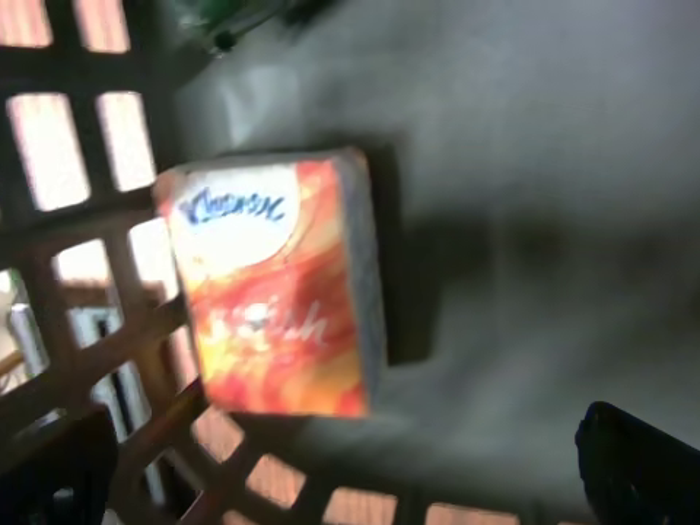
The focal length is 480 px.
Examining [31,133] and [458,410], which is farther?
[458,410]

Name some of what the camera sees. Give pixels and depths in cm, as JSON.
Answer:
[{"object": "orange Kleenex tissue pack", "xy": [280, 285], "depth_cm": 12.2}]

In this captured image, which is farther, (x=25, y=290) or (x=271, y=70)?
(x=271, y=70)

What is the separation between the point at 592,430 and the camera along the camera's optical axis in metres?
0.088

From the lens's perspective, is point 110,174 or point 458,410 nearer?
point 110,174

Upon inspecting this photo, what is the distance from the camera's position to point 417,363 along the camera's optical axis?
0.490 feet

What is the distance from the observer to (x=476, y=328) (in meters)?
0.141

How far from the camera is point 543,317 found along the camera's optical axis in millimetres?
135

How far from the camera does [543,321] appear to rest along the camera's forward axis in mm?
135

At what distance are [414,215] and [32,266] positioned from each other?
9.6cm

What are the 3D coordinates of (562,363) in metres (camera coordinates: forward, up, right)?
(0.137, -0.029, 0.061)

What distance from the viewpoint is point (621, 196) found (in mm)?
120

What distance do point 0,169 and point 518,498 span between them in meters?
0.160

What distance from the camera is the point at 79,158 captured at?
0.370ft

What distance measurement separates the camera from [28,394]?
0.102 meters

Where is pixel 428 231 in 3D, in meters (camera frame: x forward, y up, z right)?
(0.136, 0.009, 0.022)

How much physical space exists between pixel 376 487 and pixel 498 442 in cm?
4.1
